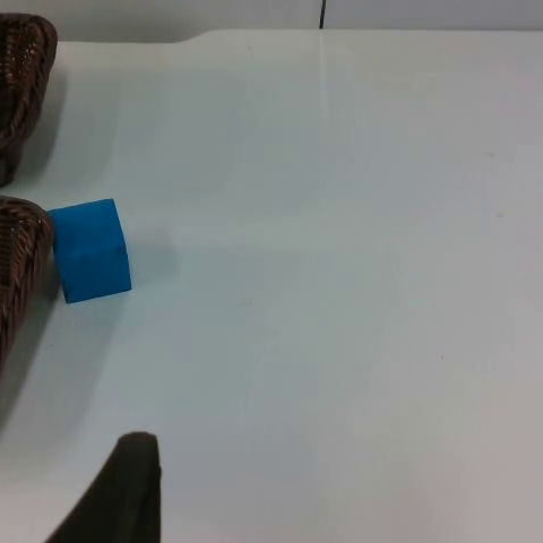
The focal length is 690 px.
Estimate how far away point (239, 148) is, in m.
0.60
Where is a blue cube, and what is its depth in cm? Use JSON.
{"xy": [92, 250], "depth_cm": 46.6}
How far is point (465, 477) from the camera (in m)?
0.41
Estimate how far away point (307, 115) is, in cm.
63.3
